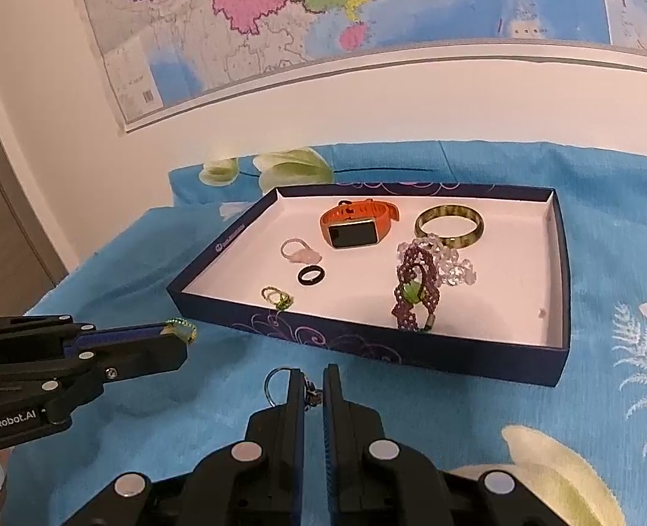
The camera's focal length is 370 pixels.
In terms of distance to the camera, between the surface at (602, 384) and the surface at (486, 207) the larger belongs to the surface at (486, 207).
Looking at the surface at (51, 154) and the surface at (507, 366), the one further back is the surface at (51, 154).
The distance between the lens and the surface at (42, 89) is 69.6 cm.
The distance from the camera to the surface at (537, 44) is 27.8 cm.
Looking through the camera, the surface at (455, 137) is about 38.4 cm away.
